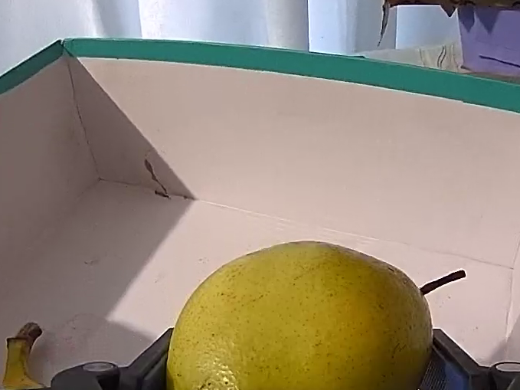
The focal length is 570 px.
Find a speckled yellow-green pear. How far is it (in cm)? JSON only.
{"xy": [297, 352], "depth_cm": 10.0}
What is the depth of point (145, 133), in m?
0.34
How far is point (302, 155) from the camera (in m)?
0.31
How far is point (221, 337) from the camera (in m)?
0.10
